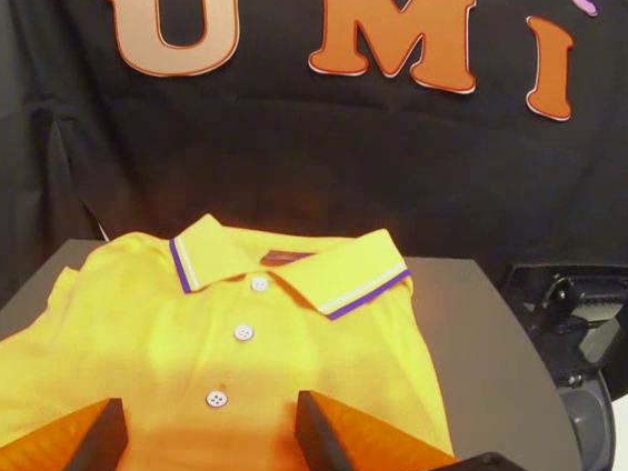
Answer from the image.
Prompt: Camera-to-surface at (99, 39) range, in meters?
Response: 0.589

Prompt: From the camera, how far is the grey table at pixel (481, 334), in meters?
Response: 0.251

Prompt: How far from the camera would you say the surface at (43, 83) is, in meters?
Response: 0.586

